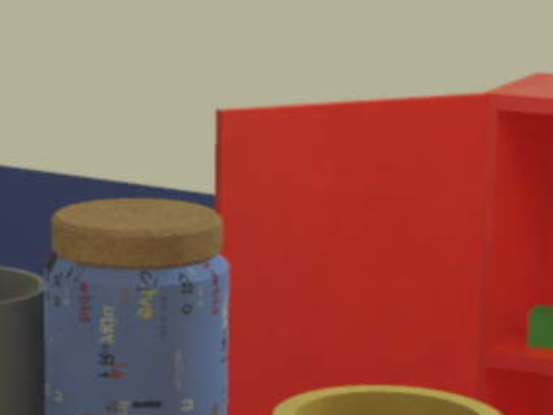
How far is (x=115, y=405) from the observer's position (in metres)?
0.71

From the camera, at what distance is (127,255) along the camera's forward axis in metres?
0.71

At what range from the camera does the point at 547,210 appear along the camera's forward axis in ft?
7.50

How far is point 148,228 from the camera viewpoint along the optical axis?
27.96 inches

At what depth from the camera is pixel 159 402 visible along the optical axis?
71.6cm

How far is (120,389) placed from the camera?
71.3cm

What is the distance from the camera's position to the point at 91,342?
28.07 inches

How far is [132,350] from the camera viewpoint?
0.71 m

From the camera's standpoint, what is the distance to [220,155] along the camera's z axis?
1.94 m
